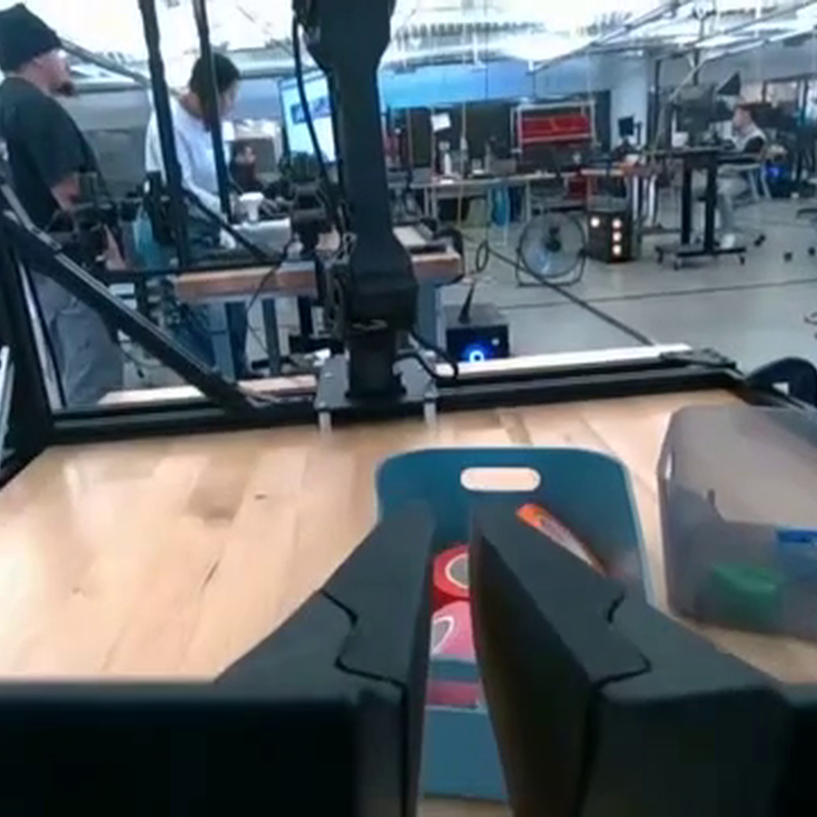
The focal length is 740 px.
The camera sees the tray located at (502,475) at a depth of 46.0 centimetres.
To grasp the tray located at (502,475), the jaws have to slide right.
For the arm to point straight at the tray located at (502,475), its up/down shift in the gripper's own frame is 14.6 centimetres down.
